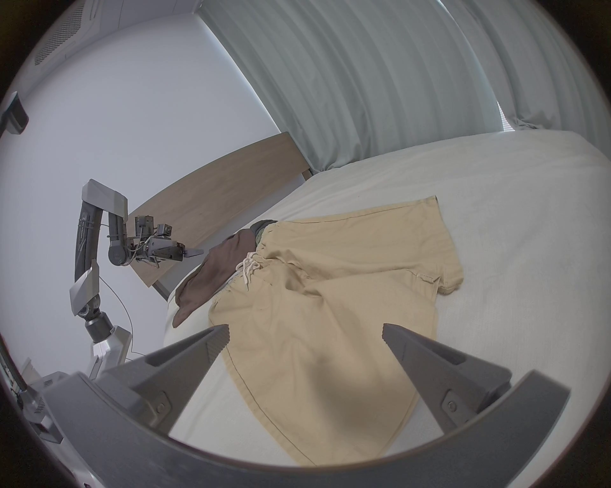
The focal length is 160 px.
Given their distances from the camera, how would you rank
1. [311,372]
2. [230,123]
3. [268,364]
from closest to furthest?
[311,372] < [268,364] < [230,123]

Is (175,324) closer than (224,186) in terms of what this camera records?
Yes

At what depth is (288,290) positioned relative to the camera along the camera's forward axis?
0.22 m

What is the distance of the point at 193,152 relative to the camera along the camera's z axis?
89.0 cm

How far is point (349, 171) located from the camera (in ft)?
2.98

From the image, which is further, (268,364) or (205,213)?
(205,213)

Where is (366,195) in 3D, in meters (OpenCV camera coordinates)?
(0.194, -0.155, 0.489)

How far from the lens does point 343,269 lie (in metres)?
0.22

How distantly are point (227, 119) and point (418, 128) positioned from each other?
4.361 feet

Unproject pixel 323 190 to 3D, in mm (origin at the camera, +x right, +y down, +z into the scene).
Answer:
(92, -268, 795)

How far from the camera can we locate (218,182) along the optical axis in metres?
0.96

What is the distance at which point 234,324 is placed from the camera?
284 mm

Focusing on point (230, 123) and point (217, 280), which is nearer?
point (217, 280)

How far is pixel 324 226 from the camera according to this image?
43.9 centimetres

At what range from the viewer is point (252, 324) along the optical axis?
9.84 inches

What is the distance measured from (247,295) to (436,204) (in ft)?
1.44

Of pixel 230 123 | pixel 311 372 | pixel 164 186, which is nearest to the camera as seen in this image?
pixel 311 372

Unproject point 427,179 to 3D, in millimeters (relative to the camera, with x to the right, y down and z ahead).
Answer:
(346, -184, 378)

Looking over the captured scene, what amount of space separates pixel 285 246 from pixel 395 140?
42.26 inches

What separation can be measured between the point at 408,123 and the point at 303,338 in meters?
1.20

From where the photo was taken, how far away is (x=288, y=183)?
131.6 cm

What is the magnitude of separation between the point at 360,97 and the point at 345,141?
33.2 cm

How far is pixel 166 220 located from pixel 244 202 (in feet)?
1.67
